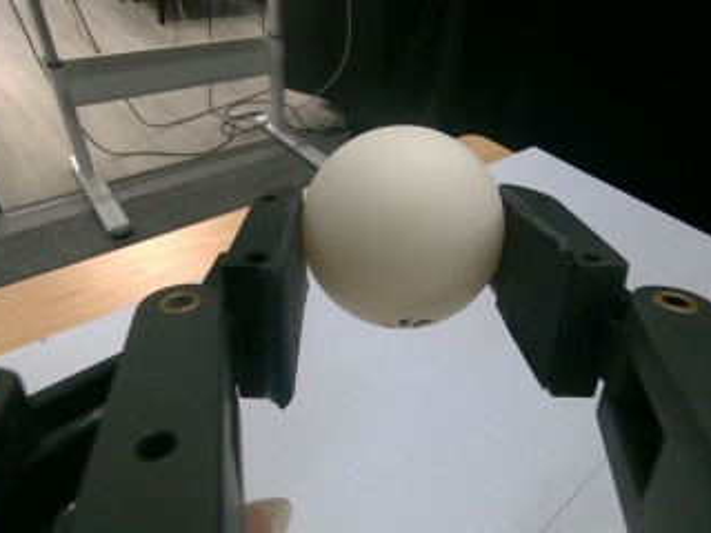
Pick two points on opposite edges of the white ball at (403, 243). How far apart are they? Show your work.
Actual size: about 4.5 cm
Opposite edges: (403, 125), (403, 325)
Apparent size = 325 - 125 = 200 px
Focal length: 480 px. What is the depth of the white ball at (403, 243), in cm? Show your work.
Distance = focal length * actual size / apparent size = 480 * 4.5 / 200 = 10.8 cm
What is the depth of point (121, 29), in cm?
310.1
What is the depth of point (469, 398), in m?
0.335
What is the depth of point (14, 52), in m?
2.734
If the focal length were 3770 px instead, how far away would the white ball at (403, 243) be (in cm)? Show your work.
Distance = focal length * actual size / apparent size = 3770 * 4.5 / 200 = 84.8 cm
